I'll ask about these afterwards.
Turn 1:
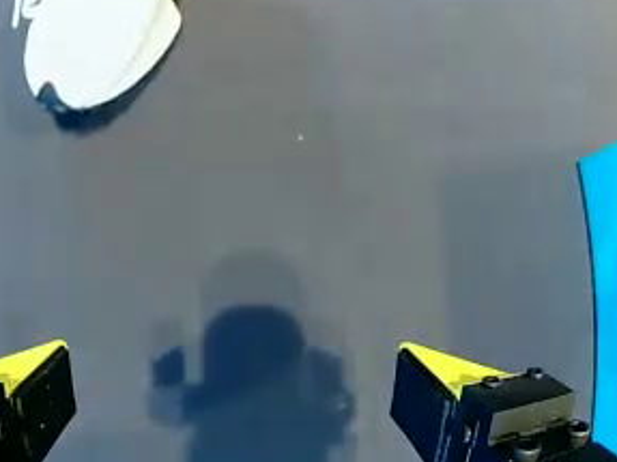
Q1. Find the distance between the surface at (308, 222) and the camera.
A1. 31.4 cm

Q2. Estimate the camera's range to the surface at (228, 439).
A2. 29.1 cm

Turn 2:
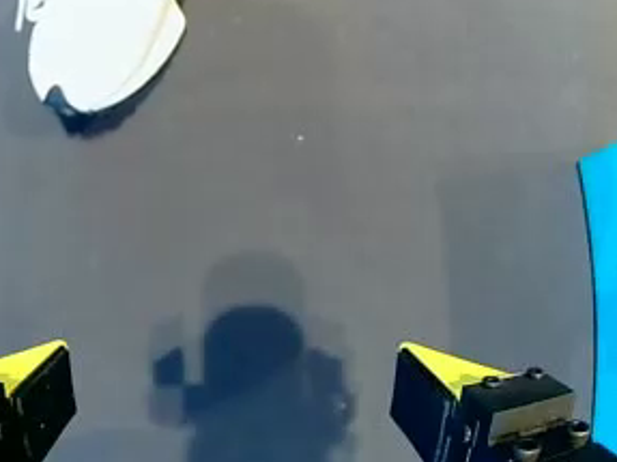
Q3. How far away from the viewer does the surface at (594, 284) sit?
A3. 33.2 cm

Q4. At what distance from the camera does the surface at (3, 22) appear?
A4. 30.4 cm

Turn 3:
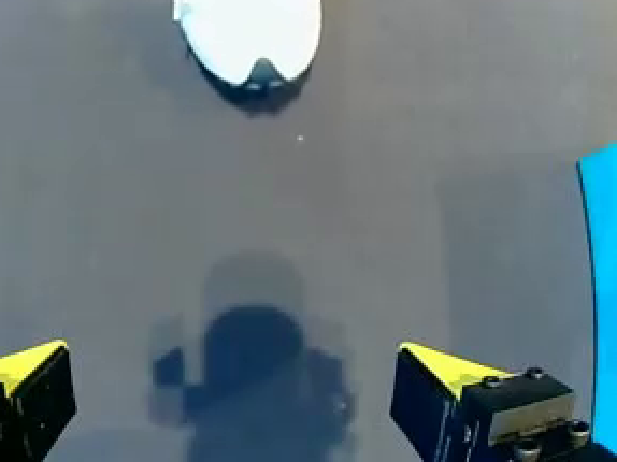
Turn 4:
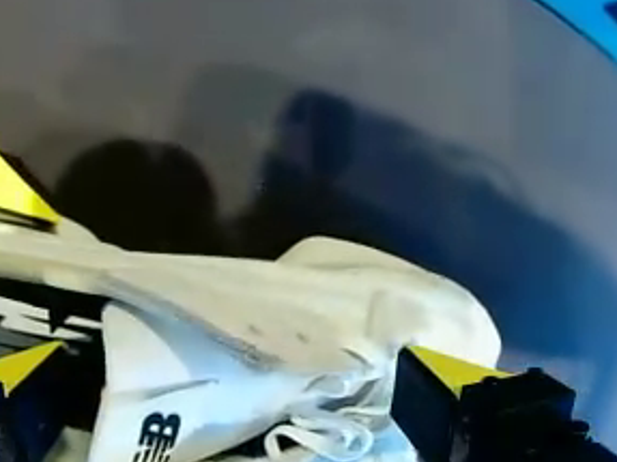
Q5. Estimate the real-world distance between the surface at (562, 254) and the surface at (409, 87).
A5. 19.6 cm

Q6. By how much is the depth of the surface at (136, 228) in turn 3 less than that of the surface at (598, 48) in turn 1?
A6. 6.6 cm

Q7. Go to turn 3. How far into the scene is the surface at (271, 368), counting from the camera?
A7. 29.9 cm

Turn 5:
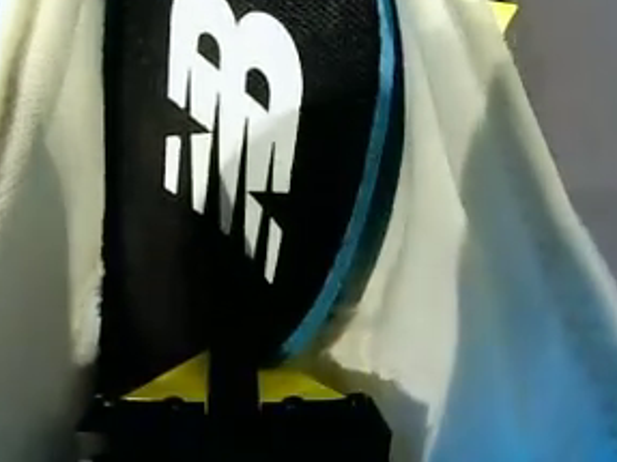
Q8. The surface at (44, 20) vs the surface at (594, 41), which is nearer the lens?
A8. The surface at (44, 20)

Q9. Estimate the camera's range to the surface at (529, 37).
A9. 13.1 cm

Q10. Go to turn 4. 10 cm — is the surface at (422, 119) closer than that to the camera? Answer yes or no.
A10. No

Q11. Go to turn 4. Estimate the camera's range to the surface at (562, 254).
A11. 32.6 cm

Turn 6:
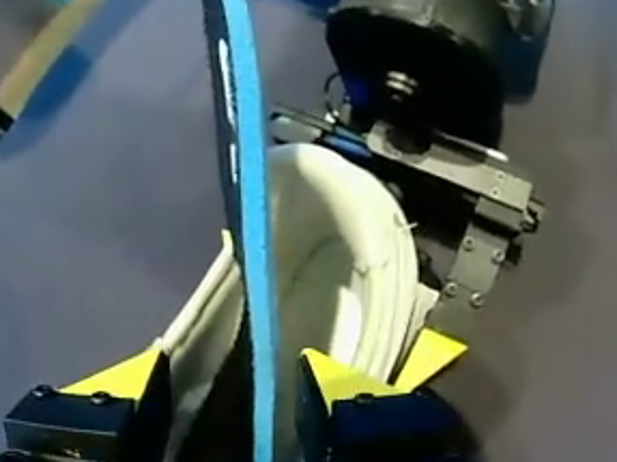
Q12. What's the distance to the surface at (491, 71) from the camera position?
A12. 13.6 cm

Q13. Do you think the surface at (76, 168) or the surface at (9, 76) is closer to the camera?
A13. The surface at (76, 168)

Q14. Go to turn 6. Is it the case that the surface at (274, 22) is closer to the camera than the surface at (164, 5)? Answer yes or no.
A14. Yes

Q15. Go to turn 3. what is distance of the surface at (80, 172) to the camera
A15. 29.9 cm

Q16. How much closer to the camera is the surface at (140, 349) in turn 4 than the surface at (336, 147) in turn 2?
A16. 22.3 cm

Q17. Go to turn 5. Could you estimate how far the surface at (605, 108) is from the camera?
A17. 13.0 cm

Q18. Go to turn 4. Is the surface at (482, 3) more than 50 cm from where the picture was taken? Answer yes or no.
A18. No

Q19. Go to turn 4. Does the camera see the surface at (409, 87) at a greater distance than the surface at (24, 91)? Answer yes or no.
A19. Yes

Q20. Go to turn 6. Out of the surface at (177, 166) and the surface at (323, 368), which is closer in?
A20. The surface at (323, 368)

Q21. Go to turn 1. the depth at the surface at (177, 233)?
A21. 30.3 cm

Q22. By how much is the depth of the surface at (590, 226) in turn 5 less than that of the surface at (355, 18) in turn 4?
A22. 9.8 cm

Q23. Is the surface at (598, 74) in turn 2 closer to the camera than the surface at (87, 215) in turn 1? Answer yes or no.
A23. No

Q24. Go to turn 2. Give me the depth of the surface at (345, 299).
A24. 31.0 cm

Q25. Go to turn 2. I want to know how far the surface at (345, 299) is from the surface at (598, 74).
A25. 33.2 cm

